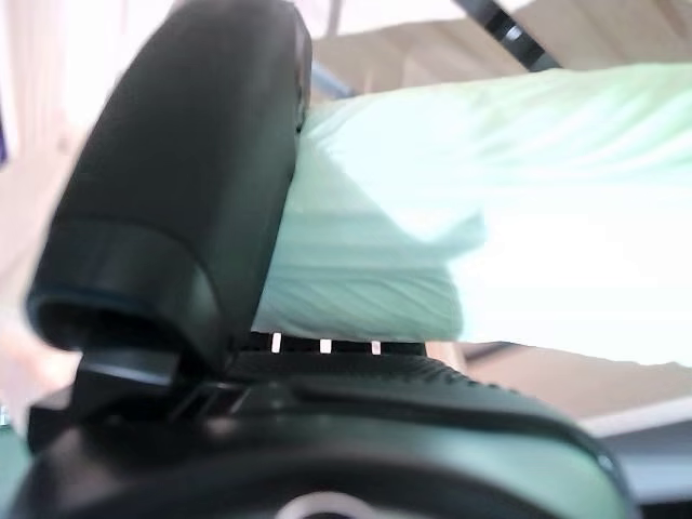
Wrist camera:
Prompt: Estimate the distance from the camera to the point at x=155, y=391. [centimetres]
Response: 4.8 centimeters

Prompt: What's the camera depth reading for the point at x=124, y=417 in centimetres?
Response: 5.0 centimeters

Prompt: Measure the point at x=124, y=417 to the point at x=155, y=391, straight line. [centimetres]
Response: 0.7 centimeters

